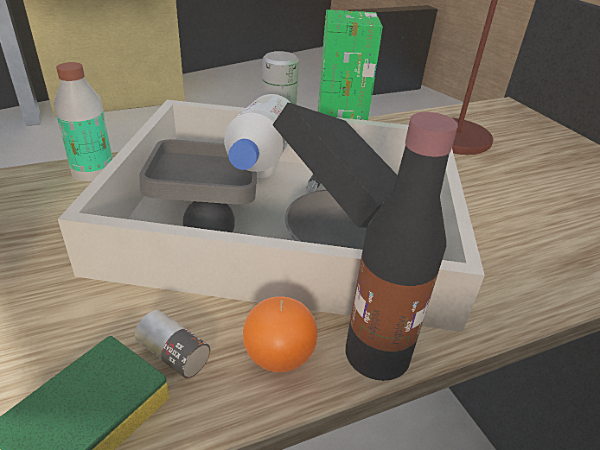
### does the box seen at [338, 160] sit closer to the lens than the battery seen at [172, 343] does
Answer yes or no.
No.

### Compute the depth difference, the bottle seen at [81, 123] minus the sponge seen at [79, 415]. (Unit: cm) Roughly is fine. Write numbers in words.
Twenty-five centimetres.

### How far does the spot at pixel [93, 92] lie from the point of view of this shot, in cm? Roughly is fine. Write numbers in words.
Sixty-one centimetres.

